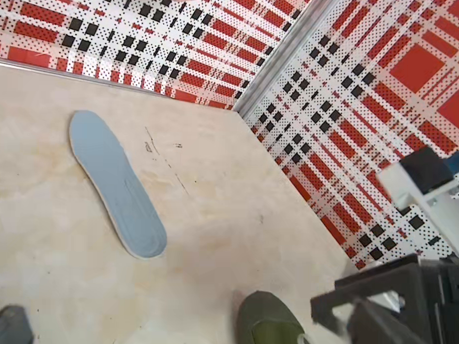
The z-distance from the camera to the pale blue-edged insole is 0.472 m.
End to end, the pale blue-edged insole spans about 0.231 m.
